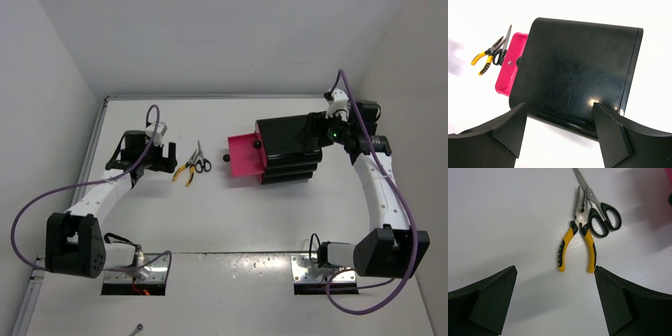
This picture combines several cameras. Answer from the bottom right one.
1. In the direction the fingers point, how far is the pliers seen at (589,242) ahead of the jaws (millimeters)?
98 millimeters
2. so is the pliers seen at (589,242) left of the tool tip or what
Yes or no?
no
